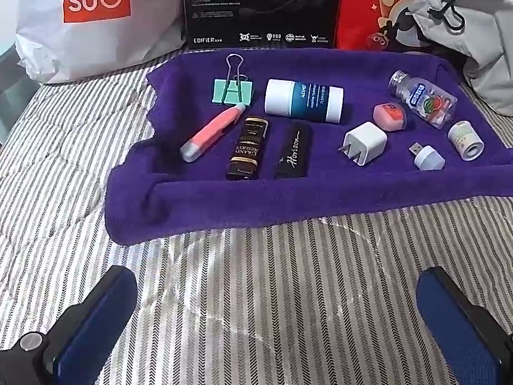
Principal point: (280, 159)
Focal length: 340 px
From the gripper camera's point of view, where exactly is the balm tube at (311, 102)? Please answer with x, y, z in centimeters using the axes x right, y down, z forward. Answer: 3.2, -6.7, 31.5
